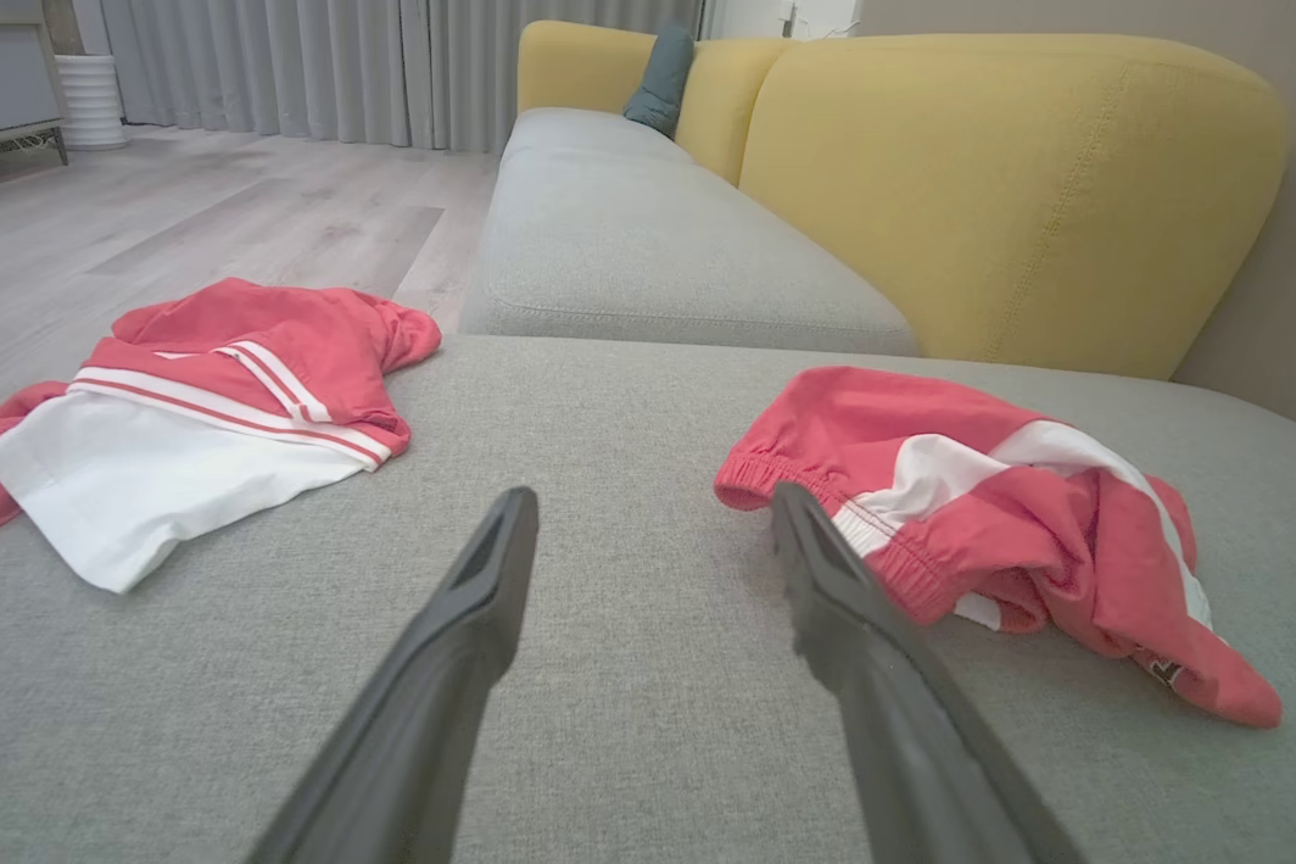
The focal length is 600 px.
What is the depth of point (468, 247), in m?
1.876
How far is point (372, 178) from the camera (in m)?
2.566
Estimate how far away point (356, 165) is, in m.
2.739
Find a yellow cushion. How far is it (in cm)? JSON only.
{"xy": [1033, 173], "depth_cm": 63.4}
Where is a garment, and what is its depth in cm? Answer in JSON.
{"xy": [1017, 533], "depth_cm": 21.7}
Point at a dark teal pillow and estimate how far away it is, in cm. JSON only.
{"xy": [654, 104], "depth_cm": 224.4}
